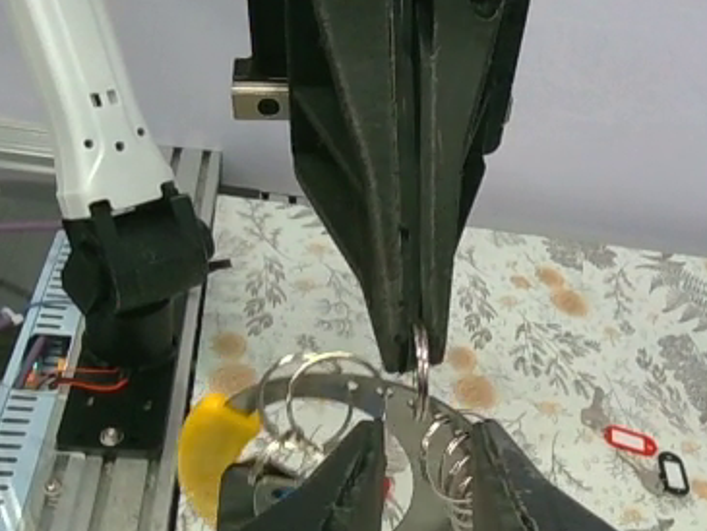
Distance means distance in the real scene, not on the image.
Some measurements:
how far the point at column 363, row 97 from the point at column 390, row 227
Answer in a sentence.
Taking depth into account, the point at column 363, row 97 and the point at column 390, row 227 are 0.028 m apart.
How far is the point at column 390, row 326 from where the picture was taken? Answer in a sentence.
The picture puts the point at column 390, row 326 at a depth of 0.166 m.
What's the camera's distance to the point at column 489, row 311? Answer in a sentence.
From the look of it, the point at column 489, row 311 is 0.726 m from the camera.
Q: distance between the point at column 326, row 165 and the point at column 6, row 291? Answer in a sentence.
The point at column 6, row 291 lies at a distance from the point at column 326, row 165 of about 0.543 m.
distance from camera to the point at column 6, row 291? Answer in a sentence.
Measured from the camera, the point at column 6, row 291 is 0.670 m away.
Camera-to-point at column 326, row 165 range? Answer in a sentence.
The z-distance from the camera to the point at column 326, row 165 is 0.210 m.
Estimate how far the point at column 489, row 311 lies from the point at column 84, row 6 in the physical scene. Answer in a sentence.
The 3D distance between the point at column 84, row 6 and the point at column 489, row 311 comes to 0.426 m.
